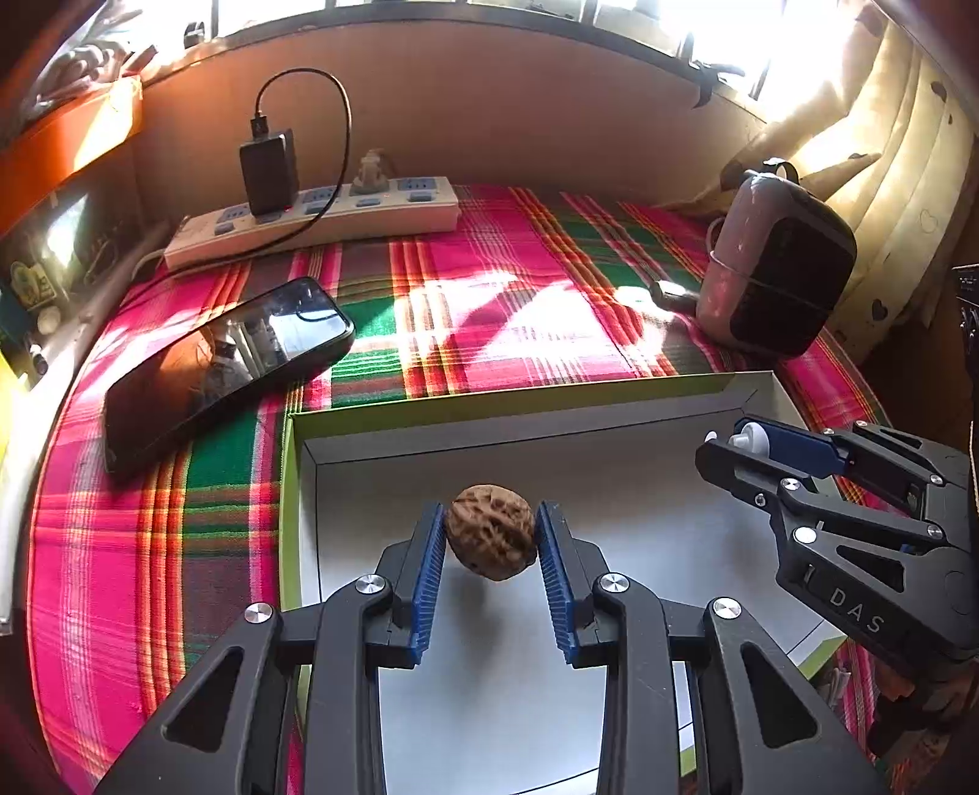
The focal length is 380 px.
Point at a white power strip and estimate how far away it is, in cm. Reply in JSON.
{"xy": [323, 227], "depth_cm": 24.0}
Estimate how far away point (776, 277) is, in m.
0.17
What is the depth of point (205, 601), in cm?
10.4
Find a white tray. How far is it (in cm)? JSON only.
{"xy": [612, 428], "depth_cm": 17.3}
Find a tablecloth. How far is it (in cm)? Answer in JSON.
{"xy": [490, 306], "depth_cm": 22.0}
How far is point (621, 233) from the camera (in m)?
0.33
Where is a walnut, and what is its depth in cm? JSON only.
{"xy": [491, 540], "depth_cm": 10.2}
